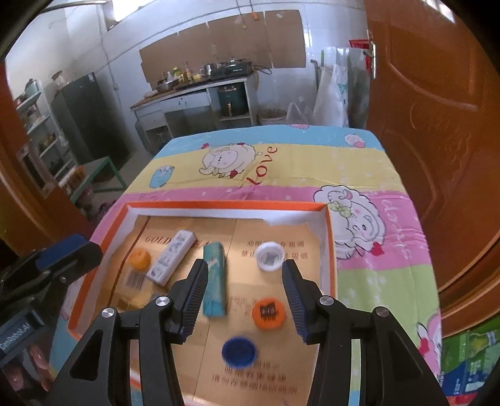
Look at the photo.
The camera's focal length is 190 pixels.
If something moved straight from the lens to each object at the same pace, which trip, to the white lid or the blue cap near (238, 350), would be quicker?
A) the white lid B) the blue cap
Answer: B
If the camera were focused on the blue cap near (238, 350), would switching to the white lid mean focusing nearer?
A) no B) yes
Answer: A
If the picture loses rows of pixels from its top, does the blue cap near (238, 350) outlast the white lid?
A) no B) yes
Answer: B
In a Cartesian frame with y pointing up over the image, would subtracting the y of the blue cap near (238, 350) from the y of the white lid give a negative or positive number?
A) negative B) positive
Answer: B
